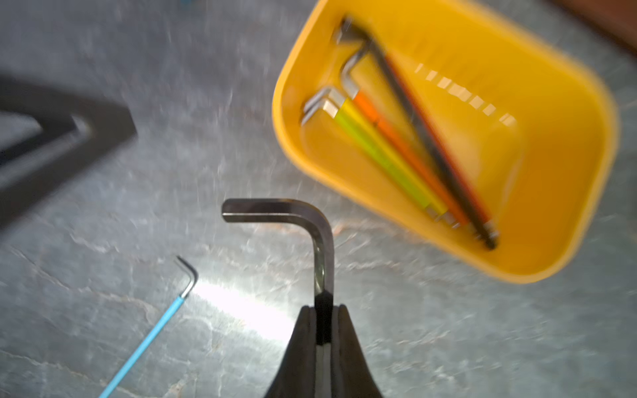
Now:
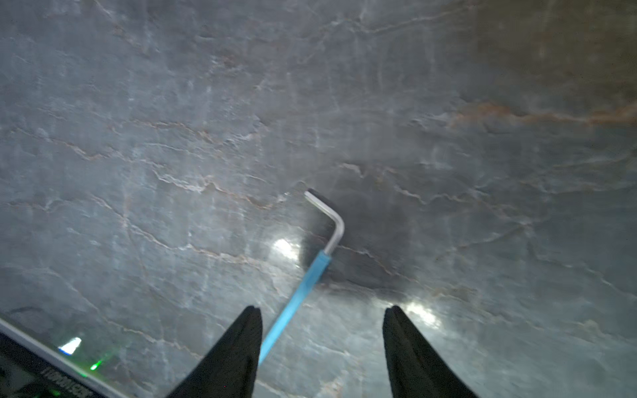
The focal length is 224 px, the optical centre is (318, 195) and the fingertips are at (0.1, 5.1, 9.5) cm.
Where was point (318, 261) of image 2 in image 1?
[176, 301]
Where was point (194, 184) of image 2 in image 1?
[100, 246]
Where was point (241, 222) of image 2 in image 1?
[130, 274]
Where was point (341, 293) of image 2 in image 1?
[189, 321]
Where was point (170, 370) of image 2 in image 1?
[46, 389]
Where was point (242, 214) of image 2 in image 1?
[131, 268]
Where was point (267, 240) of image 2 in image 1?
[146, 286]
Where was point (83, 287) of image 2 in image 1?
out of view
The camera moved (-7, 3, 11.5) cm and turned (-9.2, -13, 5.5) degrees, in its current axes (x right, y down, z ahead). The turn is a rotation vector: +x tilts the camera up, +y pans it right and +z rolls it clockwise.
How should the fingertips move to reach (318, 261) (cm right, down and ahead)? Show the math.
Same point in image 1: (176, 301)
Lens distortion: small
Corrected for the turn = (176, 301) rotated by (9.2, 13, -5.5) degrees = (252, 260)
Shift in x = 252 − 318 = -66 px
Pixels from centre = 252 − 318 = -66 px
Depth = (focal length × move right − pixels from centre × move ahead) / shift = (224 × (-7) − (-66) × 11.5) / (-66) = (-1568 − (-759)) / (-66) = -809 / (-66) = 12.3 cm
Right of the camera ≈ 0.0 cm
Down from the camera ≈ 3.4 cm
Offset = (right, down, depth) − fingertips = (0.0, 3.4, 12.3) − (0.1, 5.1, 9.5) = (-0.1, -1.7, 2.8) cm
Is that point where the fingertips would close? no
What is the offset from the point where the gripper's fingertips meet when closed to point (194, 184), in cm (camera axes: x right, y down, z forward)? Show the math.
Same point in image 1: (100, 246)
Lens distortion: small, but non-square pixels can throw off triangulation
Estimated depth ≈ 13.1 cm
Right of the camera = (x − centre x) × depth / focal length = (194 − 318) × 13.1 / 224 = -7.3 cm
Down from the camera = (y − centre y) × depth / focal length = (184 − 195) × 13.1 / 224 = -0.6 cm
Offset = (right, down, depth) − fingertips = (-7.3, -0.6, 13.1) − (0.1, 5.1, 9.5) = (-7.4, -5.7, 3.6) cm
Is that point where the fingertips would close? no
